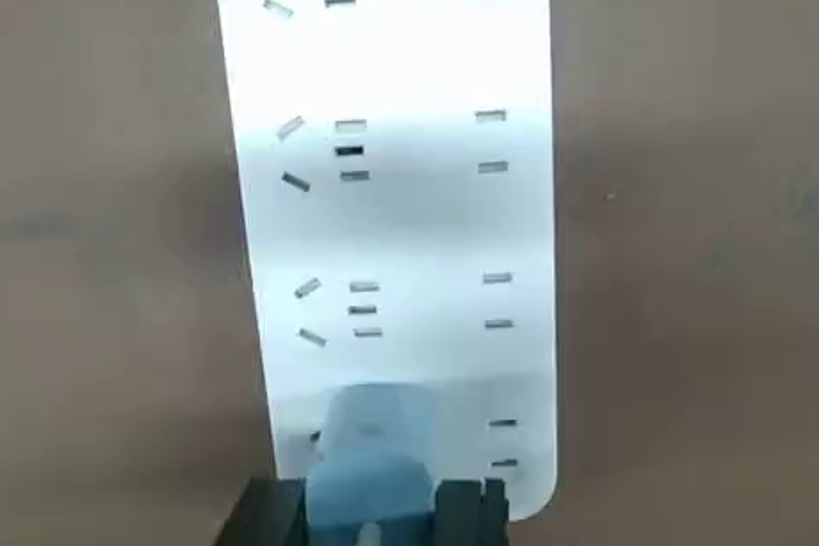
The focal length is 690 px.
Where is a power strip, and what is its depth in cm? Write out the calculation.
Location: (390, 184)
Edges: (241, 194), (552, 188)
Size in pixels = √((552 − 241)² + (194 − 188)²) = 311 px
True size ≈ 8.0 cm
Depth = focal length × true size / size in pixels = 690 × 8.0 / 311 = 17.7 cm
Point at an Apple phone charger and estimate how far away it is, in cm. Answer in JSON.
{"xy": [369, 470], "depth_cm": 13.1}
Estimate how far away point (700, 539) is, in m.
0.230
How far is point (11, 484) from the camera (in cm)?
22.0
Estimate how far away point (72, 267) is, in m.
0.203
